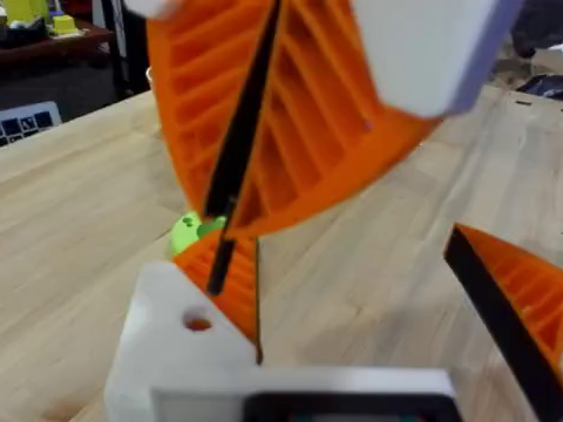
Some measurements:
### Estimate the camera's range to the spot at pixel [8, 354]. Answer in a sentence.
I'd estimate 12.4 inches.

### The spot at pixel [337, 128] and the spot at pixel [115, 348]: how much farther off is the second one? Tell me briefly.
Roughly 8.6 inches farther from the camera.

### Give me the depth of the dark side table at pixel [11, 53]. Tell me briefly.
Approximately 49.8 inches.

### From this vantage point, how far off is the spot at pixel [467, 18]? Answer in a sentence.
It's roughly 3.3 inches from the lens.

